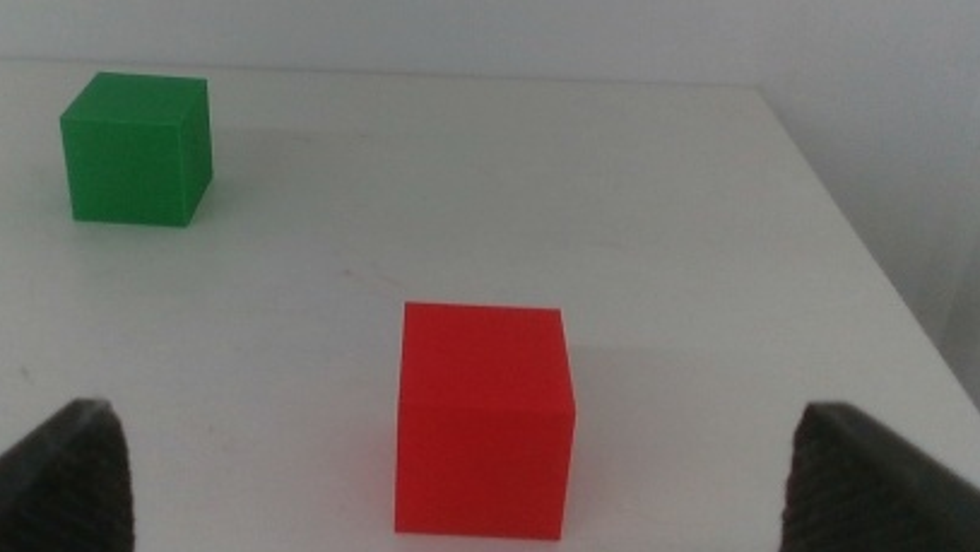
Query: Please compare the green cube located at <138, 150> and the red cube located at <482, 418> and say which is nearer to the camera.
Result: the red cube
Query: Measure the width of the red cube located at <482, 418> from the image. No need to be exact.
Result: 5 cm
Query: How wide is the green cube located at <138, 150>, for grasping purposes? No need to be exact.
Result: 6 cm
